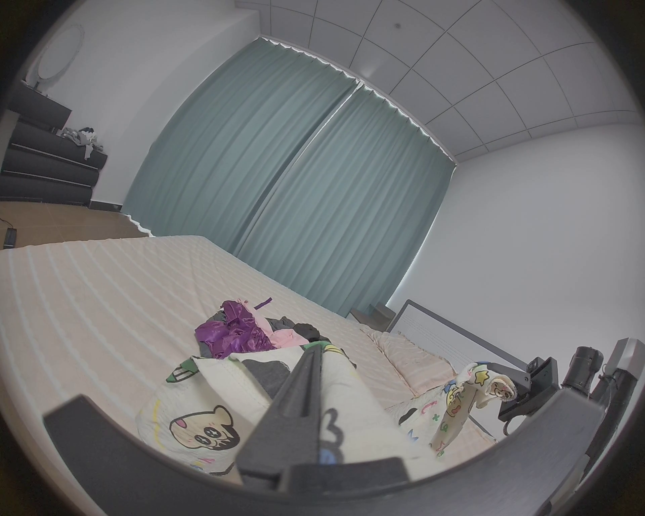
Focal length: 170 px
[INFO] the spot at [328, 277] camera range: 1.77 m
[INFO] the spot at [410, 145] depth value: 1.74 m
[INFO] range the spot at [453, 170] to the spot at [194, 232]: 3.27 m
[INFO] the spot at [476, 316]-to-spot at [453, 170] depth gap: 0.95 m
[INFO] the spot at [399, 287] depth (from camera): 1.92 m
[INFO] viewer distance to the spot at [202, 121]: 1.32 m
[INFO] true distance the spot at [476, 316] to the spot at [328, 277]: 1.34 m
[INFO] the spot at [410, 145] / the spot at [399, 287] distance: 1.73 m
